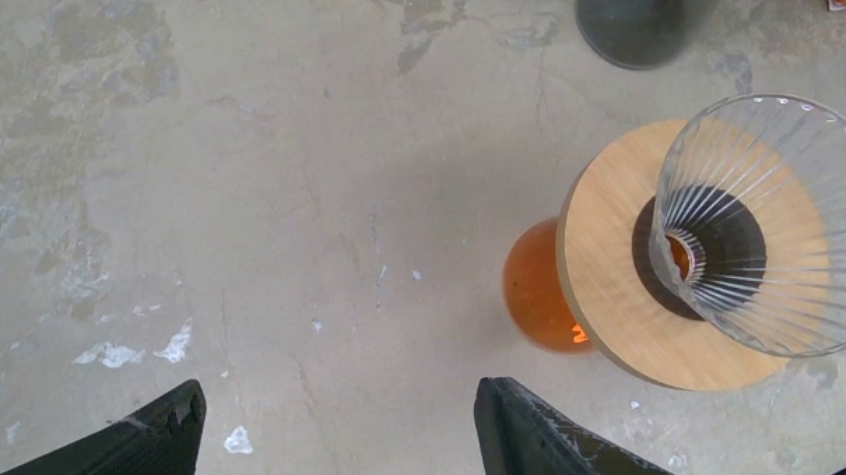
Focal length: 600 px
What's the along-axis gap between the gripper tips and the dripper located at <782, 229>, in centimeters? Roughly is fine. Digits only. 11
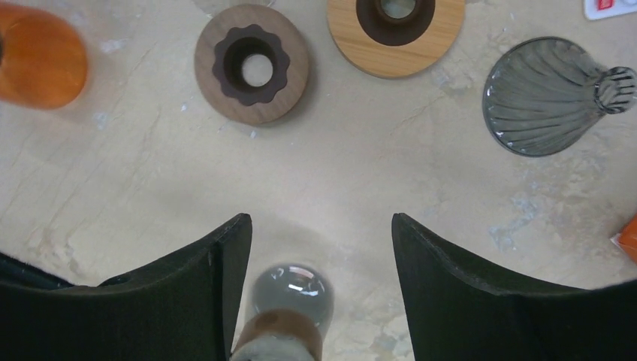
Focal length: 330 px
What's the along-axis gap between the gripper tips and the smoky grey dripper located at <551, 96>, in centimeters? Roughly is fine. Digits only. 16
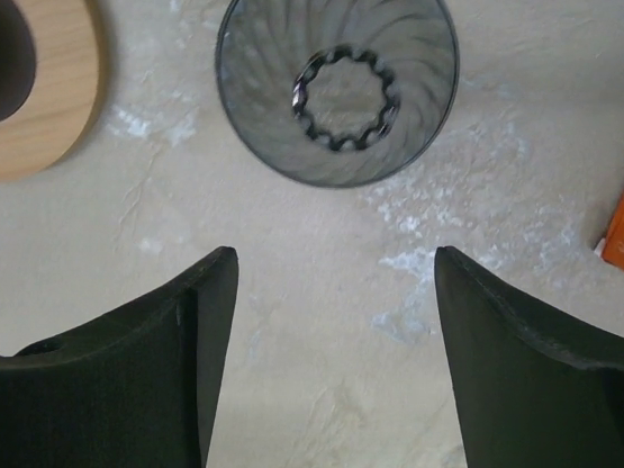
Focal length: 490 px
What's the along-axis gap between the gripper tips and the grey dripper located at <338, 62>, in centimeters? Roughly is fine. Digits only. 4
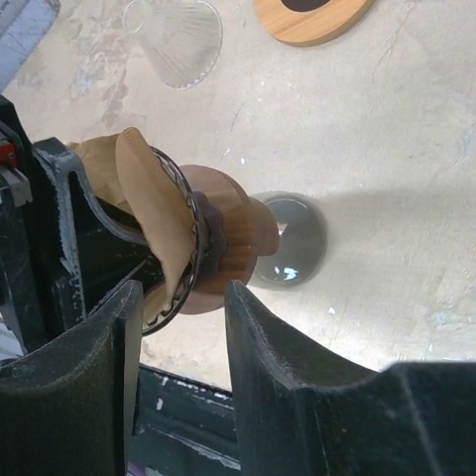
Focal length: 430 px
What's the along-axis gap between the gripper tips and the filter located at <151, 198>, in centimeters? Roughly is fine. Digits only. 6
